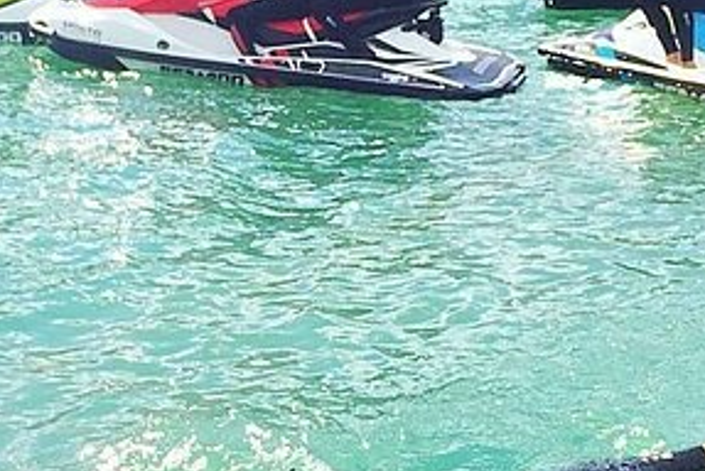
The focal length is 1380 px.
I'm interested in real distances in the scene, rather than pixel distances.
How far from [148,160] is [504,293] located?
12.1 ft

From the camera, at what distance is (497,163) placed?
10652mm

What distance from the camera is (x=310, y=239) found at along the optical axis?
28.3 feet

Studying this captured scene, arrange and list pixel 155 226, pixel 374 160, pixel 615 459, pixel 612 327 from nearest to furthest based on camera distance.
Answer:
pixel 615 459, pixel 612 327, pixel 155 226, pixel 374 160

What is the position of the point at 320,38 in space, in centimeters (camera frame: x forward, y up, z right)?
(1285, 184, -30)

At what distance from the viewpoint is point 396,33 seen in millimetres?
13131

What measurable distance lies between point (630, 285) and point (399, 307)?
1.40 m

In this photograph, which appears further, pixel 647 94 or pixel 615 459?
pixel 647 94

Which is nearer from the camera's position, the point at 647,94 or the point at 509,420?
the point at 509,420

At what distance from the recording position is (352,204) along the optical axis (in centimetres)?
945

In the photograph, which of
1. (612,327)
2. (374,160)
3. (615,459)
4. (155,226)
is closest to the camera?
(615,459)

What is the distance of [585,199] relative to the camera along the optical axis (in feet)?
31.9

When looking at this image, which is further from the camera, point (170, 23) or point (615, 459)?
point (170, 23)

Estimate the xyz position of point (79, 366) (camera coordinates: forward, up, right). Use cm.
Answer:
(650, -63, -130)

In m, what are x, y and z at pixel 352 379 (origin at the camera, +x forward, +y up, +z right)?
(6.53, -0.68, 0.00)

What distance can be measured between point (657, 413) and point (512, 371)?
72cm

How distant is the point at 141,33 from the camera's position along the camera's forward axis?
13.3 m

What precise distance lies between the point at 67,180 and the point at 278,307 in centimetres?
300

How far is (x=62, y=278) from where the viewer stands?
771cm

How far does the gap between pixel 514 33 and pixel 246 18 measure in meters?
5.27

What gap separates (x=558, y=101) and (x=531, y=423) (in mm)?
7153

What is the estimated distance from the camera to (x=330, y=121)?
39.0 ft

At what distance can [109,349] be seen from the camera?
672 cm
